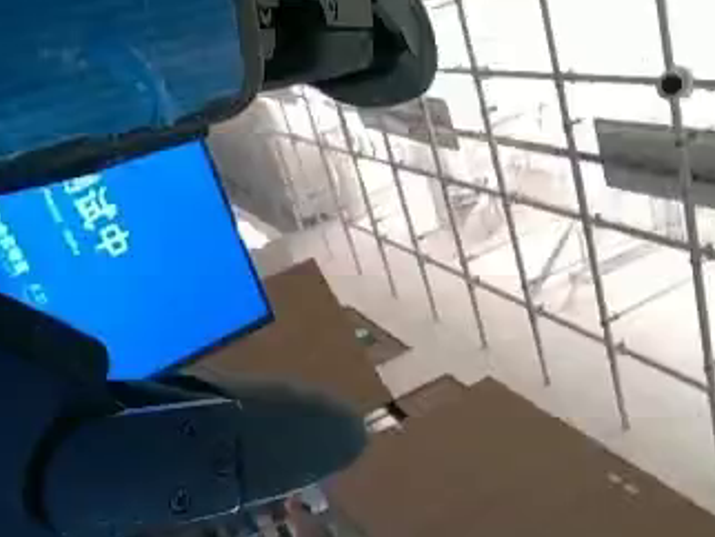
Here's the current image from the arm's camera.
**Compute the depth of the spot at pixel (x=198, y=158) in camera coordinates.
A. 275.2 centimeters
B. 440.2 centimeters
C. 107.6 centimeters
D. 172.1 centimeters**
C

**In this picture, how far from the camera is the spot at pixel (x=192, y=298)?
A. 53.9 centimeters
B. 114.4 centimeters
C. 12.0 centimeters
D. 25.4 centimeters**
B

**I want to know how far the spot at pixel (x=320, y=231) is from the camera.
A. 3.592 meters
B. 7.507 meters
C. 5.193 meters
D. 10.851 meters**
C

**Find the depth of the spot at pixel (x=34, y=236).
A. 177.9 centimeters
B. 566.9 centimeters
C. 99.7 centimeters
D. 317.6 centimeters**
C

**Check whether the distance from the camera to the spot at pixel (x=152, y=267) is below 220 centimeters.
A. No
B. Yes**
B

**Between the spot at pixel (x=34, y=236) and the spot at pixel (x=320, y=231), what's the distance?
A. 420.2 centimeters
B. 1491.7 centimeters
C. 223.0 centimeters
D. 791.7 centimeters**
A

